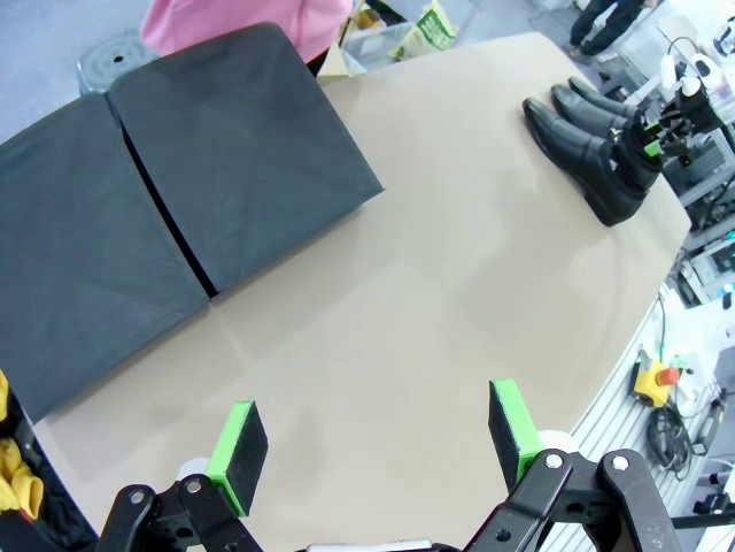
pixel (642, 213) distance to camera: 71.5 centimetres.
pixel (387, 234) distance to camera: 50.9 centimetres.
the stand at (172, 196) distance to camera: 35.2 centimetres.
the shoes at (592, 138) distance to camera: 60.6 centimetres.
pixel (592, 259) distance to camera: 61.7 centimetres.
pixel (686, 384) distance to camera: 76.1 centimetres.
